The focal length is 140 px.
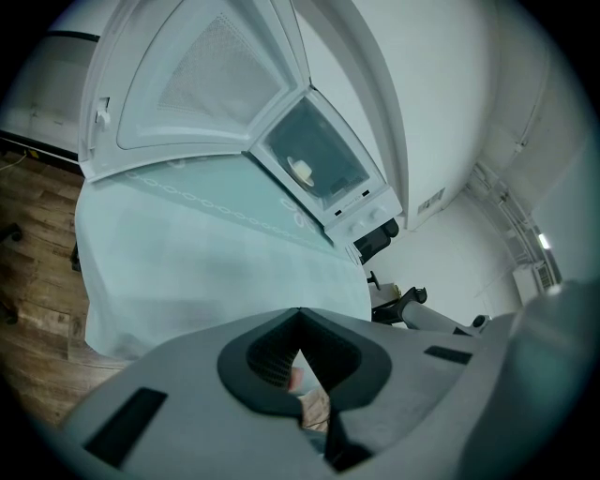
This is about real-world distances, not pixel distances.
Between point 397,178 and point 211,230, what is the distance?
175.8 cm

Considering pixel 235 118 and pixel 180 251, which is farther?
pixel 235 118

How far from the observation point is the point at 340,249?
551 mm

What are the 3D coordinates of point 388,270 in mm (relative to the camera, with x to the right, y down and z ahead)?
(1701, 597, 2433)

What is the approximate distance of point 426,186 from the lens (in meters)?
1.32

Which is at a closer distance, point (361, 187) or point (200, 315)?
point (200, 315)

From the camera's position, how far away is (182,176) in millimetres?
165

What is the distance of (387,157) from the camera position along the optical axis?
3.413 feet

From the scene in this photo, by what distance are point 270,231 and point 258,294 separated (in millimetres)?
132

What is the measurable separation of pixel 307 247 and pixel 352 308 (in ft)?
0.68

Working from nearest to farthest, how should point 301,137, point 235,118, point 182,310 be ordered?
point 182,310, point 235,118, point 301,137

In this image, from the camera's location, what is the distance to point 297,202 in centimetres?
46.0

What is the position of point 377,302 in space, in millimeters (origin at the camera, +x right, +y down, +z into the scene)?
(1434, 1169, 2312)

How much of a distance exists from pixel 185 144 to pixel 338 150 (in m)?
0.37

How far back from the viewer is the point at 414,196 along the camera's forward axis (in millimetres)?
1433

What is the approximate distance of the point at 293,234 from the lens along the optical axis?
0.33 meters

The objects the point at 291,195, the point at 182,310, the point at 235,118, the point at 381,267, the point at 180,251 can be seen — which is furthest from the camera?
the point at 381,267

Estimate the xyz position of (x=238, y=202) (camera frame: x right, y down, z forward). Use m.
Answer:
(-0.111, -0.068, 0.240)

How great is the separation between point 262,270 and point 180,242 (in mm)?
111

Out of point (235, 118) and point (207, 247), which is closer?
point (207, 247)

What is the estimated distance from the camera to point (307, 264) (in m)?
0.30

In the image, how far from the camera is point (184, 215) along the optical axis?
0.475ft

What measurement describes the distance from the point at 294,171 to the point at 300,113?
6.43 inches
